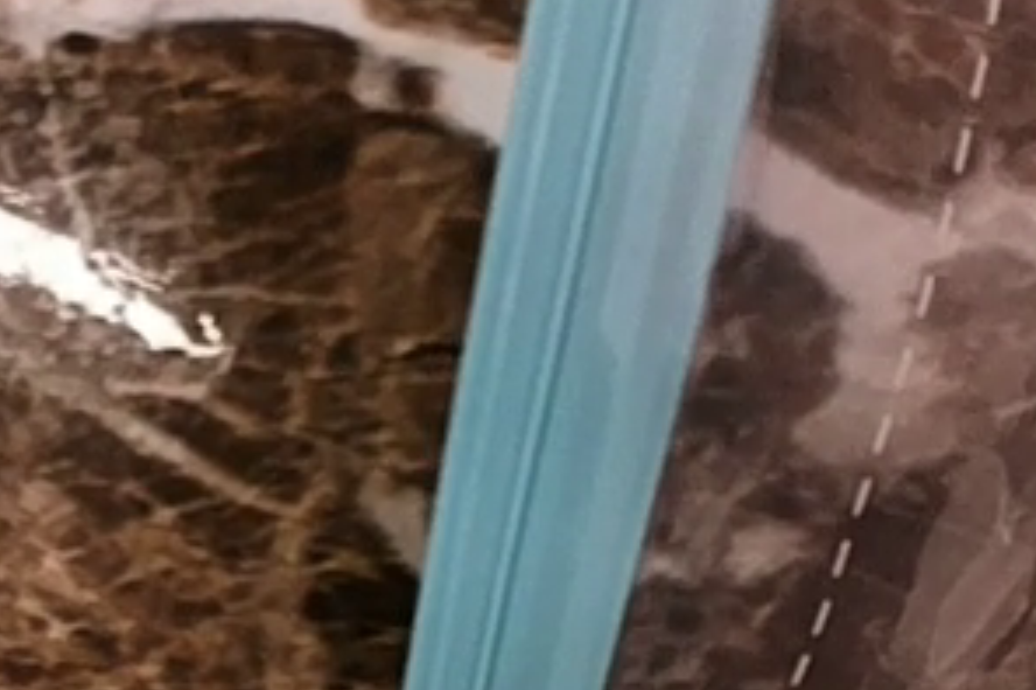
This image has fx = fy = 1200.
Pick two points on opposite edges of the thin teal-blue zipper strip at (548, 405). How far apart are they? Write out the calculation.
True size: about 1.3 cm
Edge pixels: (460, 389), (670, 428)
Size in the image = sqrt((670 - 460)^2 + (428 - 389)^2) = 214 px
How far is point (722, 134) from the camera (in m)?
0.06
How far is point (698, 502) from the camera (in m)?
0.07
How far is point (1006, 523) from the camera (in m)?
0.07
